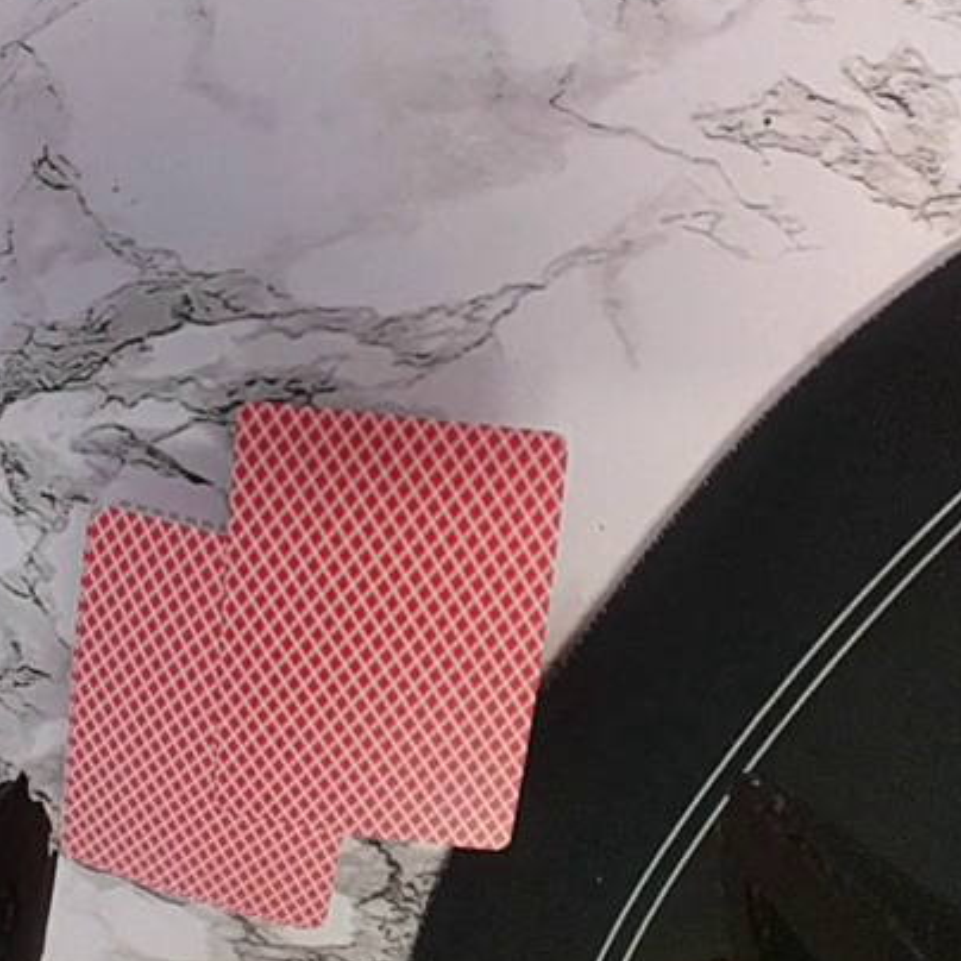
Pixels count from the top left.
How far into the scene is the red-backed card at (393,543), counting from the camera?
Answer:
15 centimetres
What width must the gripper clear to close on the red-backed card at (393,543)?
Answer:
6 centimetres
